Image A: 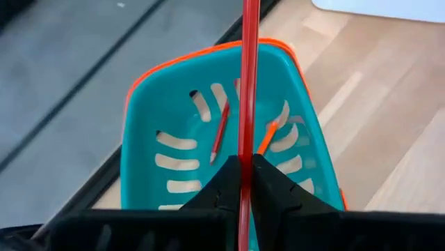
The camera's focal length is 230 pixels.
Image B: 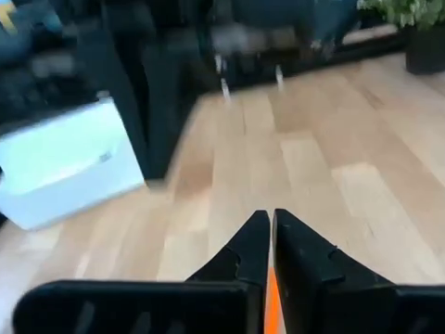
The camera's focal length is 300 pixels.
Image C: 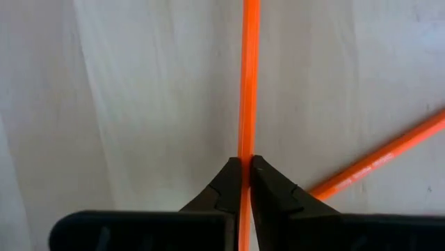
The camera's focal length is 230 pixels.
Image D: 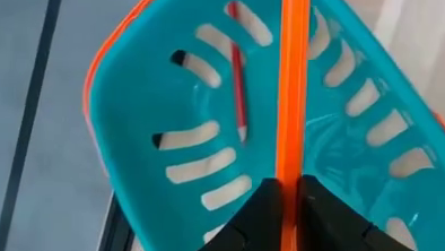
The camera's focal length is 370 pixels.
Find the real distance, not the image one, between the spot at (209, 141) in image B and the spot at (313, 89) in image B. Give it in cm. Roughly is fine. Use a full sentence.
Between the spot at (209, 141) in image B and the spot at (313, 89) in image B, the distance is 21cm.
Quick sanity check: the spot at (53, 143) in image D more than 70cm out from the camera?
Yep.
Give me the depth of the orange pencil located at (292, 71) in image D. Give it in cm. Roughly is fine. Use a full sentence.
Relative to the camera, the orange pencil located at (292, 71) in image D sits at a depth of 10cm.
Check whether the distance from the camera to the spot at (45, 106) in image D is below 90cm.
Nope.
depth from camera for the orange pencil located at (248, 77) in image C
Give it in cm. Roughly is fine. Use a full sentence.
From the lens, the orange pencil located at (248, 77) in image C is about 11cm away.
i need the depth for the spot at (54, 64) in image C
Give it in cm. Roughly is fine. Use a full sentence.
Seen from the camera, the spot at (54, 64) in image C lies at a depth of 11cm.
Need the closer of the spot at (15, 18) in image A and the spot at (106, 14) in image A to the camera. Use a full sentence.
Between the spot at (15, 18) in image A and the spot at (106, 14) in image A, the one more in the foreground is the spot at (106, 14) in image A.
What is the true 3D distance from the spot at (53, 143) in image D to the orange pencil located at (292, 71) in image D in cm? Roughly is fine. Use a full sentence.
The distance separating the spot at (53, 143) in image D and the orange pencil located at (292, 71) in image D is roughly 144cm.
